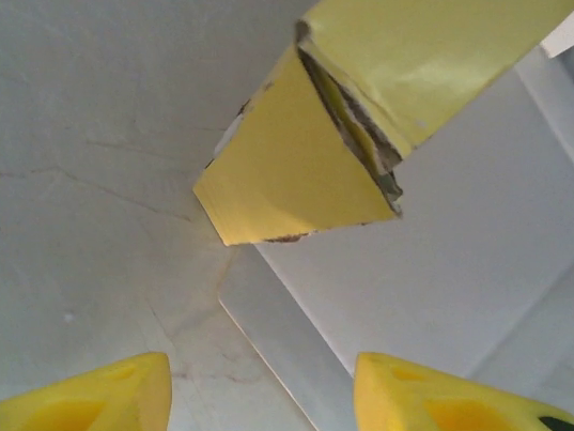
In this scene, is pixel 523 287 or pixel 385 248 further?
pixel 523 287

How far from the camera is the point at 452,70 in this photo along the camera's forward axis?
0.218 ft

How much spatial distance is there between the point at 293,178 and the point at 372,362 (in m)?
0.040

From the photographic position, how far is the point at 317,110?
0.066 metres

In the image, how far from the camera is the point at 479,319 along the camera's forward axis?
23.0 centimetres

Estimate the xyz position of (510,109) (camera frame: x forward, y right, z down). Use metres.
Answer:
(0.250, 0.129, -0.061)

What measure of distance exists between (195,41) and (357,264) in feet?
0.431

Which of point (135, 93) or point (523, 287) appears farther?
point (523, 287)

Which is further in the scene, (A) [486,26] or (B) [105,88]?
(B) [105,88]

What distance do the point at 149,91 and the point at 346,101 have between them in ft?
0.473

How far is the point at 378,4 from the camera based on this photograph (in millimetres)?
64

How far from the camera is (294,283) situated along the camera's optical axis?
0.198 m

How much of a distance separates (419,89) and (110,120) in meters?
0.149

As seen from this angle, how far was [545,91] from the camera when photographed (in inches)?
10.26

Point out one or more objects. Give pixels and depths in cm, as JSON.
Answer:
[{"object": "paper box", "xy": [288, 173], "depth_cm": 8.8}, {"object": "table", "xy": [43, 109], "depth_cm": 16.8}]

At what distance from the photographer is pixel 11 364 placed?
156mm

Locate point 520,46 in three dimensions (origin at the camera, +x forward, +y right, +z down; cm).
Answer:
(7.0, 3.7, -2.7)

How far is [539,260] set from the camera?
247mm
